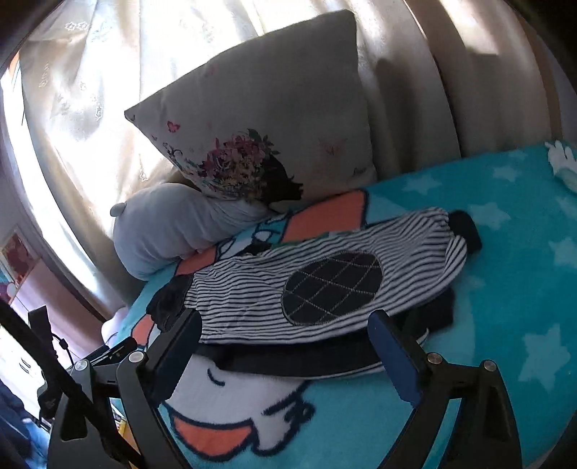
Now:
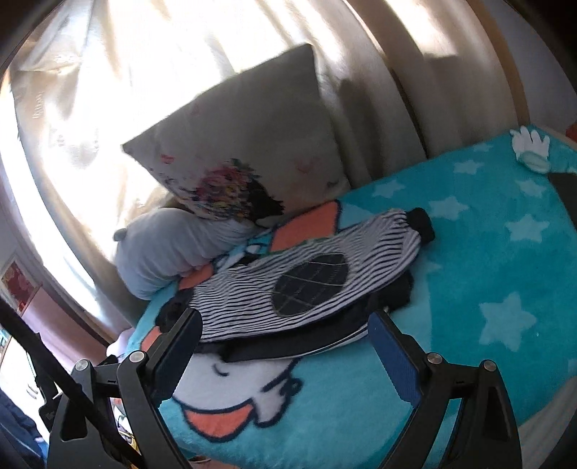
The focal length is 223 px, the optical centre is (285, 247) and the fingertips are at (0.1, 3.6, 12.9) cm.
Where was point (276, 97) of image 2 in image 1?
[305, 64]
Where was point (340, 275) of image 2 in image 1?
[369, 281]
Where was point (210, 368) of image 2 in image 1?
[204, 373]
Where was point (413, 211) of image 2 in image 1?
[455, 214]
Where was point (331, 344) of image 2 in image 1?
[355, 370]
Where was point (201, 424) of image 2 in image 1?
[189, 436]
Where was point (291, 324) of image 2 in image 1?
[306, 337]
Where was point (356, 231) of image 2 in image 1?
[388, 228]
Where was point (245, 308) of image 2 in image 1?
[249, 307]
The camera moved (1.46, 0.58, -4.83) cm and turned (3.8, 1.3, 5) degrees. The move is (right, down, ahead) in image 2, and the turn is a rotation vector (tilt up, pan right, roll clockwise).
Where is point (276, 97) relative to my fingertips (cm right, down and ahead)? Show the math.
Same point in image 1: (305, 64)
Lens distortion: too large to triangulate
Depth: about 25.1 cm
Right of the camera: about -1.2 cm
Down from the camera: about -20.3 cm
From the fingertips = (right, down, depth) - fingertips = (-1.2, -20.3, 25.1) - (0.1, 3.6, 12.9) = (-1.3, -23.9, 12.2) cm
Between the fingers? no
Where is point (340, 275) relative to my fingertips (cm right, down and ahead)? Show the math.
Same point in image 1: (369, 281)
Lens distortion: too large to triangulate
Depth: about 23.8 cm
Right of the camera: about 6.1 cm
Down from the camera: about 3.1 cm
From the fingertips = (right, down, depth) - fingertips = (6.1, 3.1, 23.8) - (0.1, 3.6, 12.9) = (6.0, -0.5, 10.9) cm
Between the fingers? no
